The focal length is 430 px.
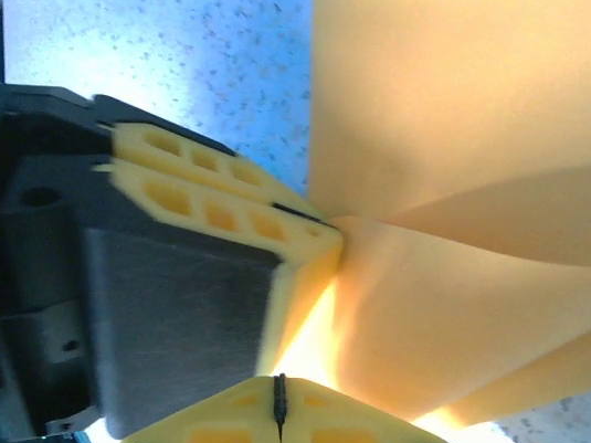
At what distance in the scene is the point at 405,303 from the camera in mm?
103

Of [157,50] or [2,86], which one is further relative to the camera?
[157,50]

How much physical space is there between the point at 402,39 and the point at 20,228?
0.295 feet

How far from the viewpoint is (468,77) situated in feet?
0.304

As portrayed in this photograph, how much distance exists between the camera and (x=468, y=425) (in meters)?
0.094

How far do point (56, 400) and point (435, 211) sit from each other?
9.3cm

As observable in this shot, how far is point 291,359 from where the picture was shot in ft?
0.447

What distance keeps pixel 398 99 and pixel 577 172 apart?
4.2cm

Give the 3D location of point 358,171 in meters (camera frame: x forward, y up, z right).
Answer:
(0.115, 0.013, 0.016)

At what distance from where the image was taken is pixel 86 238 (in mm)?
64

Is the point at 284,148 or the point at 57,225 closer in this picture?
the point at 57,225

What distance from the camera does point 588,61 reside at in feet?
0.254

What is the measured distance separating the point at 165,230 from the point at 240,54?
0.327ft

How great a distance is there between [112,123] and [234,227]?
0.038 metres

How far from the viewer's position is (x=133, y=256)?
6.8cm

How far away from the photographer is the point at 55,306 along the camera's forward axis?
74mm

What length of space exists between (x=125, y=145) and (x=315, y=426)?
6.8 cm

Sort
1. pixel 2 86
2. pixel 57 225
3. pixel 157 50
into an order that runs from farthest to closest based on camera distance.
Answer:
1. pixel 157 50
2. pixel 2 86
3. pixel 57 225

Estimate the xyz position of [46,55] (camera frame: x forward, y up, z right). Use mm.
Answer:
(349, 136, -204)

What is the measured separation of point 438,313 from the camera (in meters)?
0.097

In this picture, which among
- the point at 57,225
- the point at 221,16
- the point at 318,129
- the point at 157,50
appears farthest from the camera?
the point at 157,50

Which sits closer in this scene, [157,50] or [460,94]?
[460,94]

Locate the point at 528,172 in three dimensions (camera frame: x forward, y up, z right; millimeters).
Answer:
(85, 9, 45)
